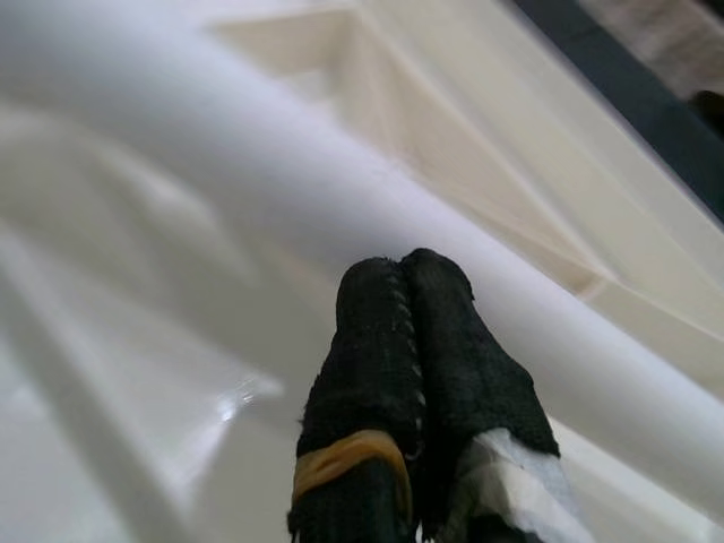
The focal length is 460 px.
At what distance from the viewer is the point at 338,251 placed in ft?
0.313

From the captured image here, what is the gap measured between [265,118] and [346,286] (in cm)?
3.8

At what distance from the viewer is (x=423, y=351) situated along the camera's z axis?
6.6 cm

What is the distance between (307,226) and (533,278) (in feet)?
0.175

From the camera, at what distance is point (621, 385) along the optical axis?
0.105 meters

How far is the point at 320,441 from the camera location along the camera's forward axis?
0.056 meters

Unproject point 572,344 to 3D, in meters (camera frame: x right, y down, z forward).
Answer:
(0.047, 0.018, 0.103)

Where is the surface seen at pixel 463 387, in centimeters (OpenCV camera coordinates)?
(1.3, 1.5, 5.8)

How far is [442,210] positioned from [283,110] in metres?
0.040

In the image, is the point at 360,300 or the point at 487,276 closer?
the point at 360,300

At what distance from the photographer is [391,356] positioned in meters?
0.061

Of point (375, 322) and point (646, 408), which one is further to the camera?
point (646, 408)

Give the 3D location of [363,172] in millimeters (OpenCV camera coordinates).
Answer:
(0, -19, 95)

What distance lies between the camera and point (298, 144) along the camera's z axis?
0.301 feet

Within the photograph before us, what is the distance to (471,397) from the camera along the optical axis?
5.7 centimetres

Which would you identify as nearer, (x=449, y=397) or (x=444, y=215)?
(x=449, y=397)

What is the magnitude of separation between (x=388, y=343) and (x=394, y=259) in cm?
3.4

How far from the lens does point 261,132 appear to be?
0.090 metres

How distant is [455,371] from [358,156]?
0.175 ft

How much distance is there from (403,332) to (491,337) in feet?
0.047

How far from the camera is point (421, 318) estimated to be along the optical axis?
0.071m
